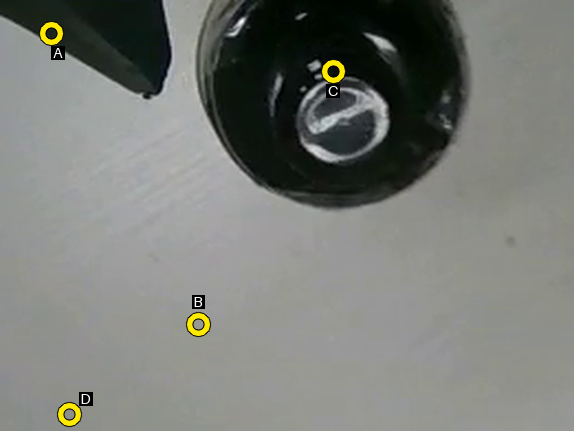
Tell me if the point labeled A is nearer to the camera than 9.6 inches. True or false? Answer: True
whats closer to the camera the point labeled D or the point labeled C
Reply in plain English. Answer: The closer one is the point labeled C.
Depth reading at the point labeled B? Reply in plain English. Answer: About 12.9 inches.
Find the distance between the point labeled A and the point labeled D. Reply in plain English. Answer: Roughly 9.8 inches.
